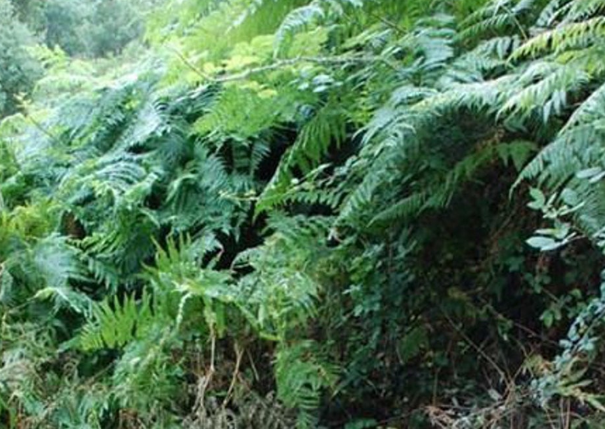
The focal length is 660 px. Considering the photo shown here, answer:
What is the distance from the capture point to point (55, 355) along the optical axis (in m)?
2.53

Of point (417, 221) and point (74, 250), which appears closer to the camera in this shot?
point (417, 221)

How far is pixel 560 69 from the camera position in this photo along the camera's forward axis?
151cm

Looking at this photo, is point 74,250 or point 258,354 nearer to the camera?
point 258,354

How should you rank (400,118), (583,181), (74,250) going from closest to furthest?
(583,181) → (400,118) → (74,250)

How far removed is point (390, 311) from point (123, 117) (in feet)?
5.39

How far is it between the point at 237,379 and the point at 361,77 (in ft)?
3.34

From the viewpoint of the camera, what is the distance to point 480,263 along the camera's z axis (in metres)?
1.91

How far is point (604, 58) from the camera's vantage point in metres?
1.51

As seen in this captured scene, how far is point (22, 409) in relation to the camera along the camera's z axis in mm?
2450

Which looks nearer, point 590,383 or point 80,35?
point 590,383

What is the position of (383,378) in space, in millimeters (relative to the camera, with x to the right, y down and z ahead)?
(241, 488, 1956)

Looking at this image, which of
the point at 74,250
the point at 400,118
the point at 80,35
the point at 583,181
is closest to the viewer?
the point at 583,181

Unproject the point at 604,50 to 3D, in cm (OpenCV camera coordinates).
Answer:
(69, -37, 153)

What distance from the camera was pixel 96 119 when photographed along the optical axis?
296cm

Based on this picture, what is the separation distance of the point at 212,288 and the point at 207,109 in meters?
0.71

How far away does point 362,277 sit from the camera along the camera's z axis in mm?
2025

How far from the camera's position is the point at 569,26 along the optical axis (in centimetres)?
162

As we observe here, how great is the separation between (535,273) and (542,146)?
34 cm

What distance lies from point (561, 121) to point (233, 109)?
102cm

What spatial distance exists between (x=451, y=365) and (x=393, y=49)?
0.94 metres

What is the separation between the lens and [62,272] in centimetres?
263

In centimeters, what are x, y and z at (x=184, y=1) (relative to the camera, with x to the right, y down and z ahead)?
(-44, -78, 247)
